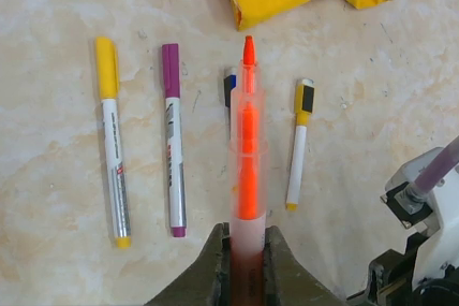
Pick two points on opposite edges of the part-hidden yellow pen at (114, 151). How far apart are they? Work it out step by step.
Actual size ≈ 14.1 cm
Edges: (105, 37), (123, 248)
Size in pixels = √((123 − 105)² + (248 − 37)²) = 212 px
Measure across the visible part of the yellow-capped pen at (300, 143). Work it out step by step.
Actual size ≈ 11.2 cm
Edges: (295, 210), (306, 78)
Size in pixels = √((306 − 295)² + (210 − 78)²) = 132 px
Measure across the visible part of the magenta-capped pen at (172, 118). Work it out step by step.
Actual size ≈ 13.7 cm
Edges: (169, 44), (178, 236)
Size in pixels = √((178 − 169)² + (236 − 44)²) = 192 px
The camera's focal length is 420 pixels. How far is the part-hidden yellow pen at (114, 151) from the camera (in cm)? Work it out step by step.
Depth = focal length × actual size / size in pixels = 420 × 14.1 / 212 = 27.9 cm
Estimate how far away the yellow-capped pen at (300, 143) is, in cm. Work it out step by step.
Depth = focal length × actual size / size in pixels = 420 × 11.2 / 132 = 35.6 cm
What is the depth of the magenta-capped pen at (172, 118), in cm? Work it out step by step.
Depth = focal length × actual size / size in pixels = 420 × 13.7 / 192 = 30.0 cm
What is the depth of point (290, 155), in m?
0.355
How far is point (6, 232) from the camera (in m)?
0.252
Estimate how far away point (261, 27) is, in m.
0.351
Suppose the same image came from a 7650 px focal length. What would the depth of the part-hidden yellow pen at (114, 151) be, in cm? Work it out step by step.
Depth = focal length × actual size / size in pixels = 7650 × 14.1 / 212 = 508.8 cm
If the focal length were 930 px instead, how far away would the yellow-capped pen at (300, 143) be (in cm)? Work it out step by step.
Depth = focal length × actual size / size in pixels = 930 × 11.2 / 132 = 78.9 cm
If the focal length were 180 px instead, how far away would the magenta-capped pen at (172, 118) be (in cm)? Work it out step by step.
Depth = focal length × actual size / size in pixels = 180 × 13.7 / 192 = 12.8 cm
